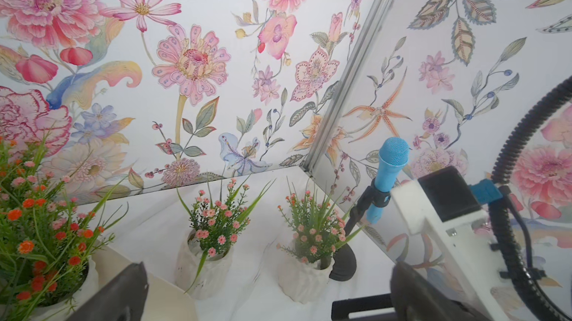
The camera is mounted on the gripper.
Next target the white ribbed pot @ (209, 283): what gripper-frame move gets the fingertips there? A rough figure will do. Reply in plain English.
Travel 9 cm left, 29 cm down and 19 cm forward.

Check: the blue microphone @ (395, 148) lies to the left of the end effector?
No

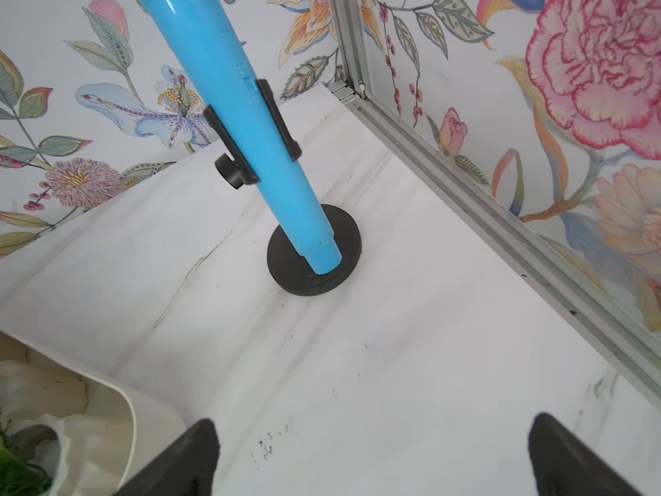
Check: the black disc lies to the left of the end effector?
Yes

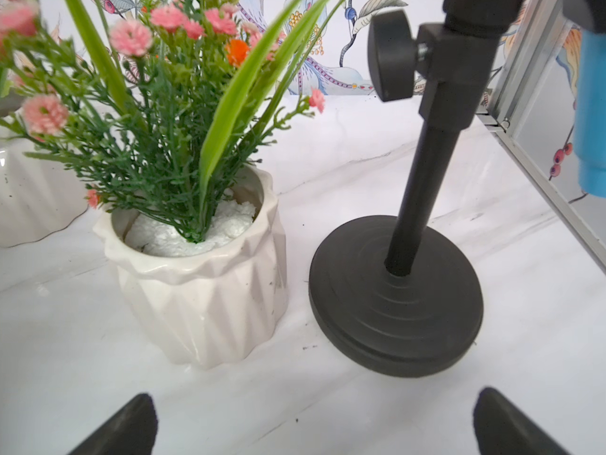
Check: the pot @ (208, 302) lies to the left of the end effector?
Yes

